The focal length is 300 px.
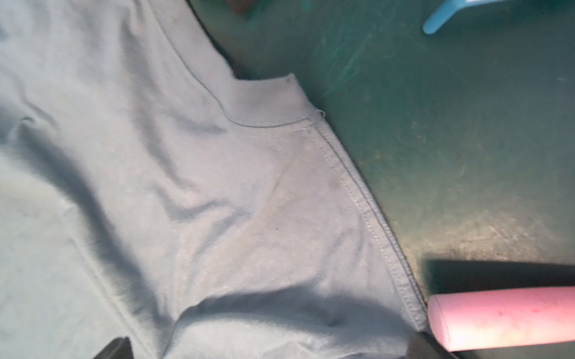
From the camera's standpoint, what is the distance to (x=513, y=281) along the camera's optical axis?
0.565ft

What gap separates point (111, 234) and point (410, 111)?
0.792 ft

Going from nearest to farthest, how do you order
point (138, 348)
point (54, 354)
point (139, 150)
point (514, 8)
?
1. point (514, 8)
2. point (139, 150)
3. point (138, 348)
4. point (54, 354)

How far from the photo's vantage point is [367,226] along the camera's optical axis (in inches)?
7.41

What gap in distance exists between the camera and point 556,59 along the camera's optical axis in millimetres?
158

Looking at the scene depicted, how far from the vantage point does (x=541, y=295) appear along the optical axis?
15.6 centimetres

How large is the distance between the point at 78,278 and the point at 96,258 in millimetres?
36

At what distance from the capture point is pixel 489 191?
17.0 cm

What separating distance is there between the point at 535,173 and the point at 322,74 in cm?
12.1

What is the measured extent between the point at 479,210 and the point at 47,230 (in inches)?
13.59

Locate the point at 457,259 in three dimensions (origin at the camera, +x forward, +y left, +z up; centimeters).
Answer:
(17.8, -9.5, -4.3)

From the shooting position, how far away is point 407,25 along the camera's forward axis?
0.171 metres

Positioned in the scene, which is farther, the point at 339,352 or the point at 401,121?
the point at 339,352

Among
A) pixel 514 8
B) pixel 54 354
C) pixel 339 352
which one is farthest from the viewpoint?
pixel 54 354

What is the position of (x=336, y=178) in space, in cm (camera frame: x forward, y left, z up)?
(18.9, -2.9, 0.1)

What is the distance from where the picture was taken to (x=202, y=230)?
0.217 m

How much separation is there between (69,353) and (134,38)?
288 millimetres

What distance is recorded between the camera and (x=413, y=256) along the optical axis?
184mm

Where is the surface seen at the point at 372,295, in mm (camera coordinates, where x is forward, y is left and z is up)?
(192, -53, -69)

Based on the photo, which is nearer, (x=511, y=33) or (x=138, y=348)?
(x=511, y=33)

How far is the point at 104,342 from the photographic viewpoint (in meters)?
0.259

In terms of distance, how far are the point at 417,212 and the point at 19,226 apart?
35.6 cm

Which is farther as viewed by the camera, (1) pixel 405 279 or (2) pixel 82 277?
(2) pixel 82 277
